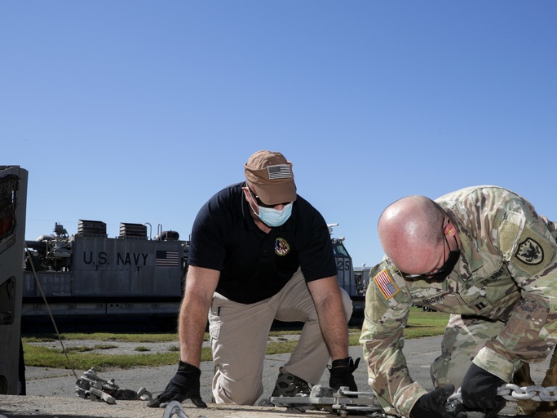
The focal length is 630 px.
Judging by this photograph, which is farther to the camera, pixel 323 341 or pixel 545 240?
pixel 323 341

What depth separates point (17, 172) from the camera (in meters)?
4.72

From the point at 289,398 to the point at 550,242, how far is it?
1.46 m

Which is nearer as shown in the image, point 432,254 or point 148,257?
point 432,254

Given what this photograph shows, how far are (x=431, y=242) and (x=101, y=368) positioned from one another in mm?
5874

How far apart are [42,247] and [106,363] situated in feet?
34.0

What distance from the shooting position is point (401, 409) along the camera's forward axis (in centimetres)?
280

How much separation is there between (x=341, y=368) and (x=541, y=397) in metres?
1.17

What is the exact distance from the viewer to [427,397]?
2.71m

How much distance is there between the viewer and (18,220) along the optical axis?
15.5ft

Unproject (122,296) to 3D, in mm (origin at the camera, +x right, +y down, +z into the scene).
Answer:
(-4198, 2365, 16779)

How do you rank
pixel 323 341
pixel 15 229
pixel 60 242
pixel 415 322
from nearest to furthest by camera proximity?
pixel 323 341
pixel 15 229
pixel 60 242
pixel 415 322

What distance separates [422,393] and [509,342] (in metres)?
0.45

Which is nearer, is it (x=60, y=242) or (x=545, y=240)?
(x=545, y=240)

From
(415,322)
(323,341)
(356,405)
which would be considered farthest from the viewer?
(415,322)

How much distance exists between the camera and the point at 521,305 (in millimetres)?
2639

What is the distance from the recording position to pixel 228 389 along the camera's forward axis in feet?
13.2

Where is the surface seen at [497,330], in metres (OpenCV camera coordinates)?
(1.23, 0.68, 3.52)

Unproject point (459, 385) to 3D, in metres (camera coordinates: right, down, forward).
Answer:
(0.99, 0.96, 3.40)

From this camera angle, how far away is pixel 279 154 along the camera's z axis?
3.39 meters

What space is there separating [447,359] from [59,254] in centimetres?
1503

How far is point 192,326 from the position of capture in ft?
11.4

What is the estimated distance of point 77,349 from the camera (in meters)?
10.0
